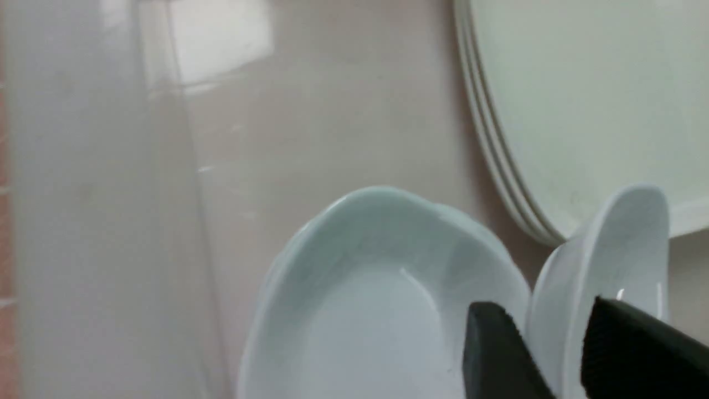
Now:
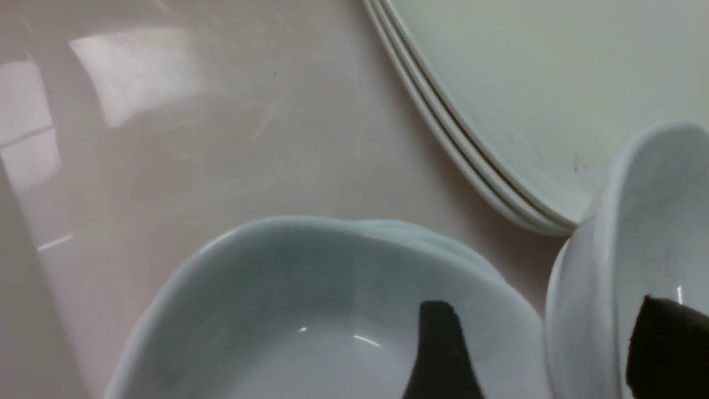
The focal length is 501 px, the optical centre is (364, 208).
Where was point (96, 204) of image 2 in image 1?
[239, 143]
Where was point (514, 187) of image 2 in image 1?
[531, 203]
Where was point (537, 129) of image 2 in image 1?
[552, 166]
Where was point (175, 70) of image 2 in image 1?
[307, 57]
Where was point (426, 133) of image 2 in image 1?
[473, 149]
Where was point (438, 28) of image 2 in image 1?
[501, 74]
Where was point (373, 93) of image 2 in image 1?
[442, 109]
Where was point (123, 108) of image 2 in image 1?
[267, 77]
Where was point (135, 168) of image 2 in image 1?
[269, 124]
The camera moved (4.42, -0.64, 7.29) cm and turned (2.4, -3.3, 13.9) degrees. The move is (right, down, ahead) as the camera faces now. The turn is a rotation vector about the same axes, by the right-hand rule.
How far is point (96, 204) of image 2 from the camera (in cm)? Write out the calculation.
In image 1: (239, 143)
Lens distortion: small
Without the rotation = (239, 143) rotated by (-2.4, 3.3, -13.9) degrees = (260, 193)
Disparity in x = 260 - 96 = 164 px
Pixels from centre = 260 - 364 = -104 px
Depth = (focal length * move right - pixels from centre * move ahead) / disparity = (501 * 4.42 - (-104) * 7.29) / 164 = (2214.42 - (-758.16)) / 164 = 2972.58 / 164 = 18.1 cm
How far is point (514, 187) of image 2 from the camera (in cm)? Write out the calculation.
In image 1: (531, 203)
Lens distortion: small
Without the rotation = (531, 203) rotated by (-2.4, 3.3, -13.9) degrees = (560, 180)
Disparity in x = 560 - 514 = 46 px
Pixels from centre = 560 - 364 = 196 px
Depth = (focal length * move right - pixels from centre * move ahead) / disparity = (501 * 4.42 - 196 * 7.29) / 46 = (2214.42 - 1428.84) / 46 = 785.58 / 46 = 17.1 cm
